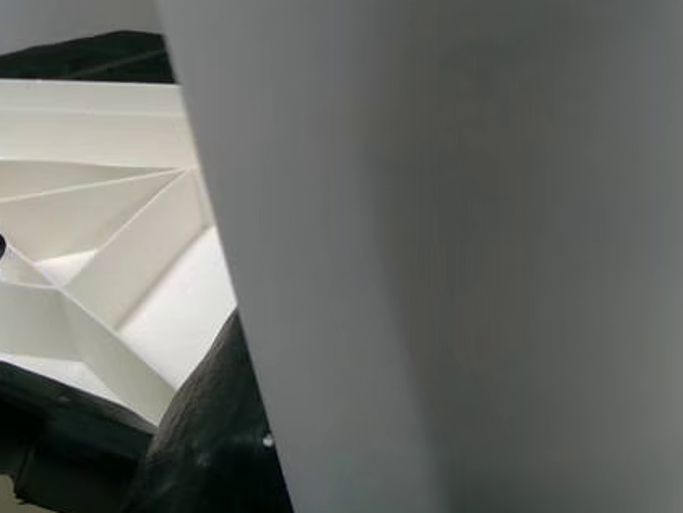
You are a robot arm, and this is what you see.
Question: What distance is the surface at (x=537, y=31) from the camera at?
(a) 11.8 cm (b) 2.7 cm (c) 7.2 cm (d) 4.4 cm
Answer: (d)

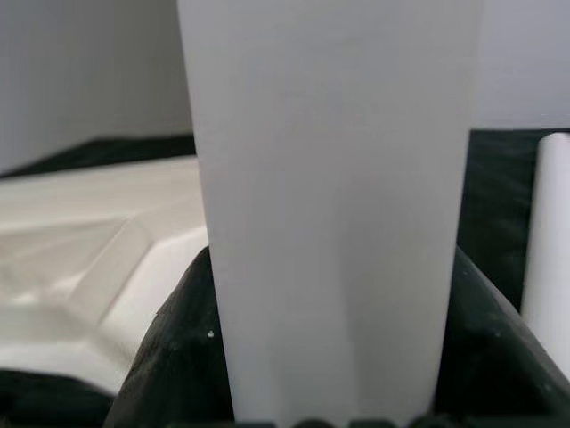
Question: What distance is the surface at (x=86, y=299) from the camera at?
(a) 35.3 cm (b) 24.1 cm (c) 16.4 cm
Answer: (b)

